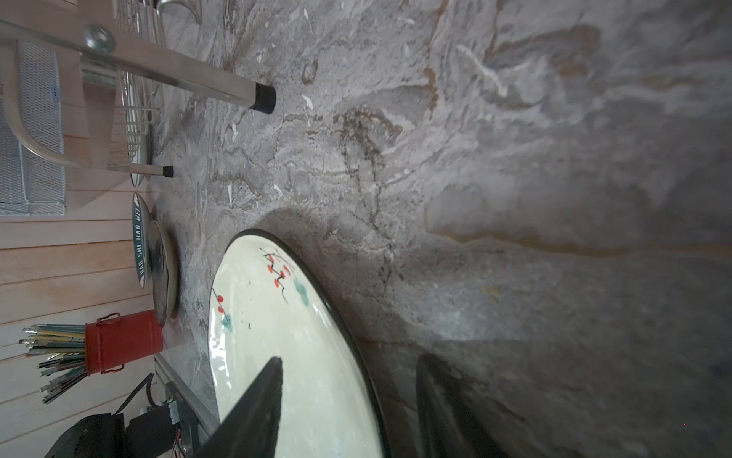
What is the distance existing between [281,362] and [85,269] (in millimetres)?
785

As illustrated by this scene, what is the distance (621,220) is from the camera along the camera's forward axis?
2.29 inches

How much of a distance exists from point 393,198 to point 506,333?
0.056 meters

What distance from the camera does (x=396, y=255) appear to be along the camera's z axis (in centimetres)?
10.3

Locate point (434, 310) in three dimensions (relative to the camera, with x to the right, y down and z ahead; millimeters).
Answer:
(31, 29, 93)

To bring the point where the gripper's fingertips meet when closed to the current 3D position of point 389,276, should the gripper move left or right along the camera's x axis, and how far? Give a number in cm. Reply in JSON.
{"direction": "right", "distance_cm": 1.8}

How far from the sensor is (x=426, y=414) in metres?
0.085

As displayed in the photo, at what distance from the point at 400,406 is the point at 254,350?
0.119 meters

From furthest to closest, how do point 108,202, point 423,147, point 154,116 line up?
point 108,202 → point 154,116 → point 423,147

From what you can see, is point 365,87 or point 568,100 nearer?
point 568,100

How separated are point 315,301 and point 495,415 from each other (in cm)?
7.8

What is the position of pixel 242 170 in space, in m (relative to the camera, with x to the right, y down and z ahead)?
(-0.084, -0.040, 0.204)

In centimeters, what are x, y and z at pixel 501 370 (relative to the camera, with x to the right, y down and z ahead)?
(4.7, 4.1, 7.8)

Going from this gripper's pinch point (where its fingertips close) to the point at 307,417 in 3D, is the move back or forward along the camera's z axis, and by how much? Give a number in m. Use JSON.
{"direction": "forward", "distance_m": 0.043}

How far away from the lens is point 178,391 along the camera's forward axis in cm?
42.8

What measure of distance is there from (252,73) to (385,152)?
13.5cm

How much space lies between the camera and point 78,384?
0.568 meters

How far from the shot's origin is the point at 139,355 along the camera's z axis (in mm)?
532

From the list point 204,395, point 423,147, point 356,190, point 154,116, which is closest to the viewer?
point 423,147

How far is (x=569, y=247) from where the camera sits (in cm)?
6.5

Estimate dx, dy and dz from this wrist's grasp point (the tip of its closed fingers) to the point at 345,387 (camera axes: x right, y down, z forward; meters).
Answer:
(0.000, 0.016, 0.017)

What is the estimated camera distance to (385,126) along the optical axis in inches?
4.07

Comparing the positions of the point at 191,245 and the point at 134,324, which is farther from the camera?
the point at 134,324

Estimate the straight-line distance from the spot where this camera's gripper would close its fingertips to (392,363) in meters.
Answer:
0.024

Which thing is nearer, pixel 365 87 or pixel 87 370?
pixel 365 87

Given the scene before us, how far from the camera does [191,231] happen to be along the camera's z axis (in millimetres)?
322

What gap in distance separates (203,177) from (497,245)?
290 millimetres
